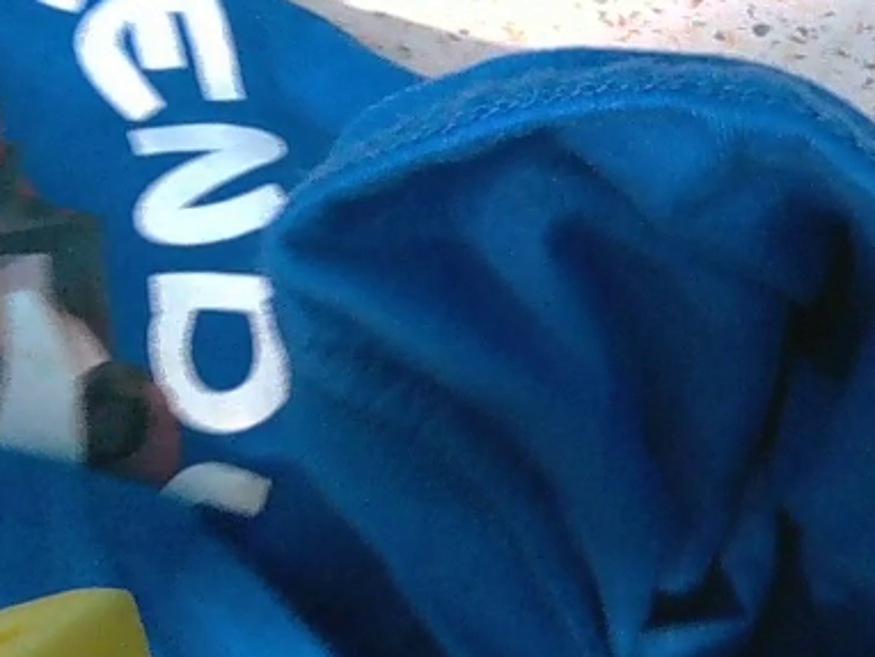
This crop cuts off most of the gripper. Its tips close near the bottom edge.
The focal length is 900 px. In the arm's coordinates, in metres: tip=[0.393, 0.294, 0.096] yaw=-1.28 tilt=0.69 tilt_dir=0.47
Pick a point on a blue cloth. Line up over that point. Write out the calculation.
Blue cloth: pixel (669, 523)
Going straight down, the gripper lands at: (627, 596)
Offset right in the picture ≈ 0.006 m
Offset up in the picture ≈ 0.011 m
Picture right, in the arm's axes = (cos(yaw), sin(yaw)) = (cos(-1.28), sin(-1.28)) = (0.287, -0.958)
Picture up, in the arm's axes = (-sin(yaw), cos(yaw)) = (0.958, 0.287)
Move = offset right · picture right + offset up · picture up = 0.006 · (0.287, -0.958) + 0.011 · (0.958, 0.287) = (0.012, -0.003) m
Target = tip + move = (0.393, 0.294) + (0.012, -0.003) = (0.405, 0.291) m
Length of the move = √(0.012² + (-0.003)²) = 0.012 m
Lined up to begin with (within 0.02 m)? 0.012 < 0.02, so yes
